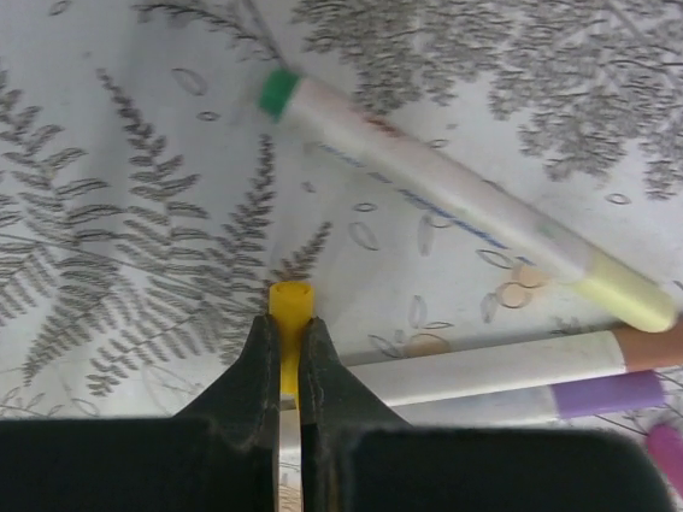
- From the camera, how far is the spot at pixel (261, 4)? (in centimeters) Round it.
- 12 centimetres
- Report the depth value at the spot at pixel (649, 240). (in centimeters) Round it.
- 15 centimetres
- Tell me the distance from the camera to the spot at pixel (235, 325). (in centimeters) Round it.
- 15 centimetres
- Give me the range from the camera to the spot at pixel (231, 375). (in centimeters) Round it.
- 10 centimetres
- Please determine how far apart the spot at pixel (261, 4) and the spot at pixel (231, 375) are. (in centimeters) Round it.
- 8 centimetres
